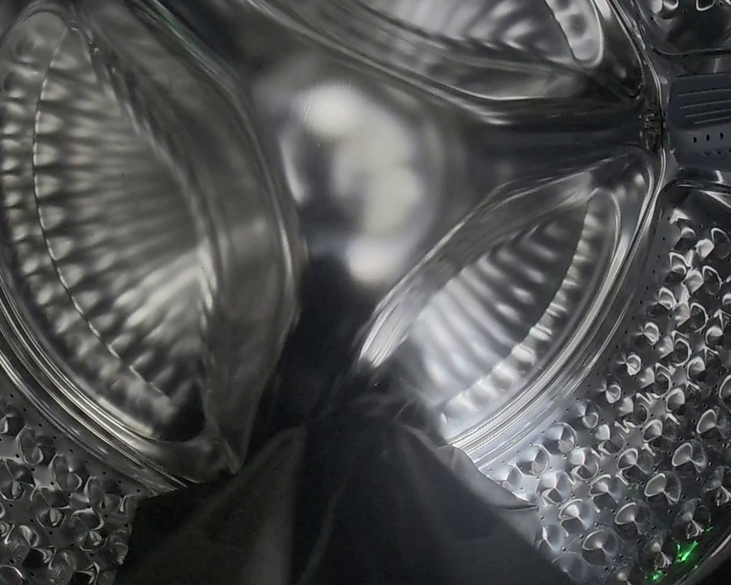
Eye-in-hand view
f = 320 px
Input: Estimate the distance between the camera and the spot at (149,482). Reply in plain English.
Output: The range from the camera to the spot at (149,482) is 17.7 cm.
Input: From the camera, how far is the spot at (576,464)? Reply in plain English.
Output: The camera is separated from the spot at (576,464) by 20.4 cm.
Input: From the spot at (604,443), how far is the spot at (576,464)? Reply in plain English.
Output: The real-world distance between the spot at (604,443) and the spot at (576,464) is approximately 2.6 cm.
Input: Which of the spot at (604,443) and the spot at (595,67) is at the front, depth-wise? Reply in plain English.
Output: The nearer to the camera, of the spot at (604,443) and the spot at (595,67), is the spot at (595,67).
